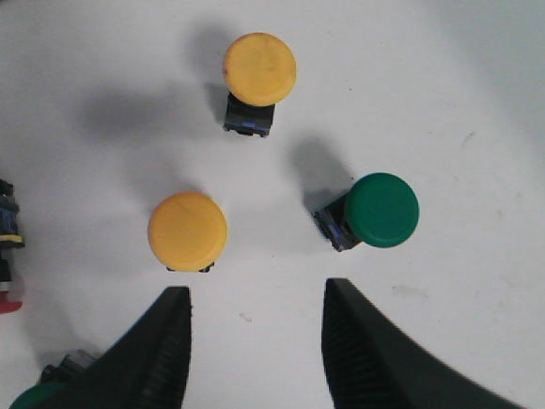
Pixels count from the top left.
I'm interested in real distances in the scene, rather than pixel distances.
Measure point x=359, y=171 to point x=226, y=7, straight line. Tell me briefly.
Looks like 14.7 cm.
What distance separates point x=226, y=7 from the camera? Tell me briefly.
Looks like 31.9 cm.
i need the depth for point x=78, y=144
Tell me briefly.
Roughly 30.2 cm.
What's the range from the camera to point x=377, y=291? Tell me briefly.
About 31.6 cm.
Checking: how far is point x=30, y=356 from my camera right now? Tell me briefly.
About 28.6 cm.
Identify the one closer to the camera: point x=325, y=7 or point x=140, y=331. Tell me briefly.
Point x=140, y=331 is closer.
